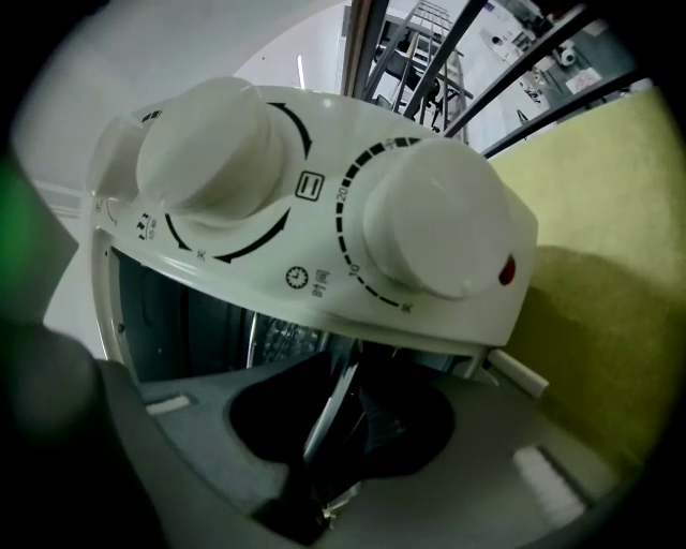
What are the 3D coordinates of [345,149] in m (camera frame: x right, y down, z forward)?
(0.000, -0.034, 0.038)

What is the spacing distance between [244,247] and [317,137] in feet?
0.121

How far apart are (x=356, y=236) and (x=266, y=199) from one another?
0.087 ft

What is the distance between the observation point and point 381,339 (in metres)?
0.065

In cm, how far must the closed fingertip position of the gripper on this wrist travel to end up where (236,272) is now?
8.4

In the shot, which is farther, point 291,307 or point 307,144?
point 291,307

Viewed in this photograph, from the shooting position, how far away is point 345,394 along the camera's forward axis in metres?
0.093

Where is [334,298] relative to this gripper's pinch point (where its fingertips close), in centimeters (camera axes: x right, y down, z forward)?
(0.4, -4.6, -6.0)

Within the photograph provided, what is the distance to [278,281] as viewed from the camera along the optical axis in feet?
0.152

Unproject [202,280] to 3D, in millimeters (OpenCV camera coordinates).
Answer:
(-58, 2, 53)

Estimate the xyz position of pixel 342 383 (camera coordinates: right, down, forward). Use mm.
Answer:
(-1, 70, 93)

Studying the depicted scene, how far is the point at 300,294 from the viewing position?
0.178 feet

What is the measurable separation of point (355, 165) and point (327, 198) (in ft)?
0.040

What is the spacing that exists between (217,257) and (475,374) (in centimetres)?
13.3

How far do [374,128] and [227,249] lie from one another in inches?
2.19

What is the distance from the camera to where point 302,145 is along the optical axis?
0.037 m

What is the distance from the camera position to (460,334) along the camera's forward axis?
0.177 feet

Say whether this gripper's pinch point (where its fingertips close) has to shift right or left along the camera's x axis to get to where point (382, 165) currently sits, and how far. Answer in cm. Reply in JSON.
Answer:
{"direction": "right", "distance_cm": 1.7}

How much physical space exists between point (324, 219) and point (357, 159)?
0.019 m

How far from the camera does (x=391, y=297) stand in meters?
0.047

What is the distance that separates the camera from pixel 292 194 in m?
0.039

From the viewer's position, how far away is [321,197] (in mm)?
40
